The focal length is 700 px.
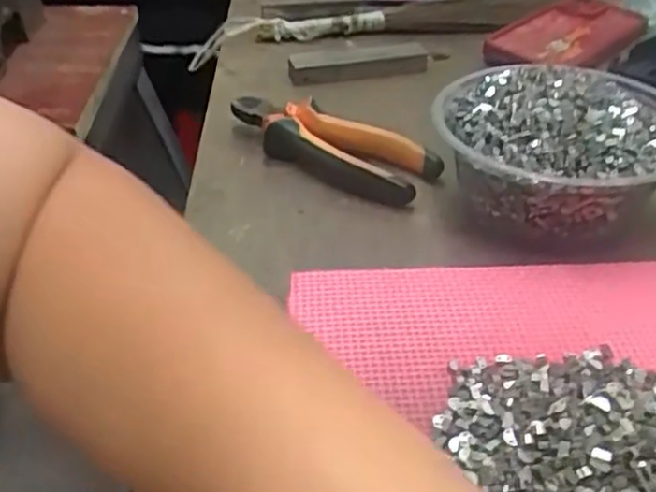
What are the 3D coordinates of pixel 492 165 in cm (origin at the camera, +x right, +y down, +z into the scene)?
(8.1, -4.0, 34.5)

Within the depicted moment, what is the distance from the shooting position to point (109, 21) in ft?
2.477

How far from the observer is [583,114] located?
14.01 inches

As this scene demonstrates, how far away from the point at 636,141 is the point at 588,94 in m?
0.041

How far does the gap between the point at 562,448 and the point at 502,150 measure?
0.541ft

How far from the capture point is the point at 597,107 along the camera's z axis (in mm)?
362

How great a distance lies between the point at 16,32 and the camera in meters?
0.679

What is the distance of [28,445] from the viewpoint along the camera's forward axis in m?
1.109

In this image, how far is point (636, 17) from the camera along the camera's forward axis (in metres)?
0.634

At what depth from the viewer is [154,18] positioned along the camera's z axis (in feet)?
3.268

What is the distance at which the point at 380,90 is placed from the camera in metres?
0.555

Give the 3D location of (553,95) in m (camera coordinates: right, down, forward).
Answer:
(0.118, -0.079, 0.367)

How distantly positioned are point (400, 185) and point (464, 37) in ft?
0.881

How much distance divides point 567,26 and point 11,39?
517 mm

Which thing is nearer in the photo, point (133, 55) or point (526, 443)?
point (526, 443)

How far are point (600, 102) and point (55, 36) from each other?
1.939 ft

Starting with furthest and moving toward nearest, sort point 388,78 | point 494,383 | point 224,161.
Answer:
point 388,78
point 224,161
point 494,383

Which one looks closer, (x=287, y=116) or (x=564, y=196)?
(x=564, y=196)

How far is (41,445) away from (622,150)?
40.90 inches

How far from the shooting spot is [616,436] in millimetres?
238

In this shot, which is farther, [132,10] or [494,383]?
[132,10]

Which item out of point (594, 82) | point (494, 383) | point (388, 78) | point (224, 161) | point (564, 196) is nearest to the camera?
point (494, 383)

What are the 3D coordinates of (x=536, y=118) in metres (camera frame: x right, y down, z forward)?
(0.106, -0.065, 0.356)
